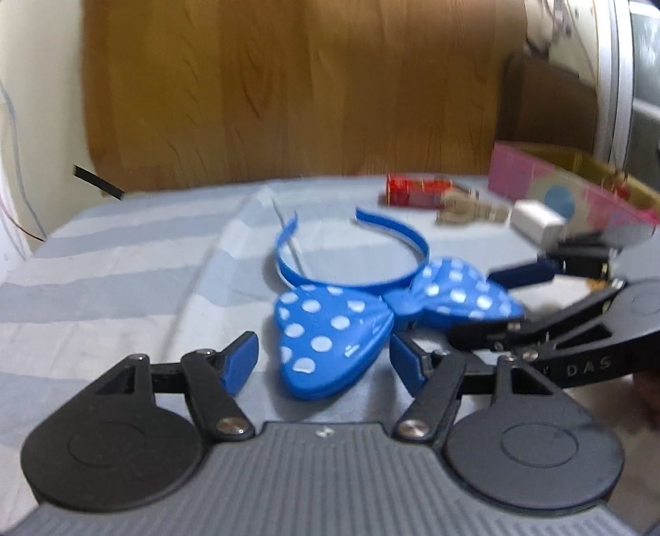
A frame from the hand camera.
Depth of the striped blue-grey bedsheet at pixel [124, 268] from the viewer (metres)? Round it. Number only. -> 0.22
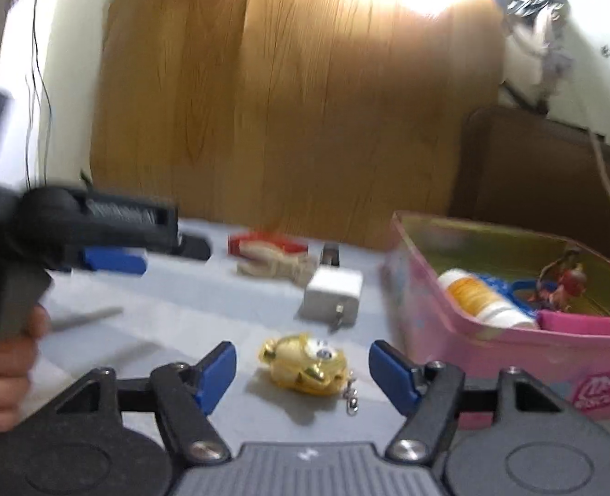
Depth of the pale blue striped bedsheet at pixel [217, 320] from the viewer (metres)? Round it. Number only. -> 0.27
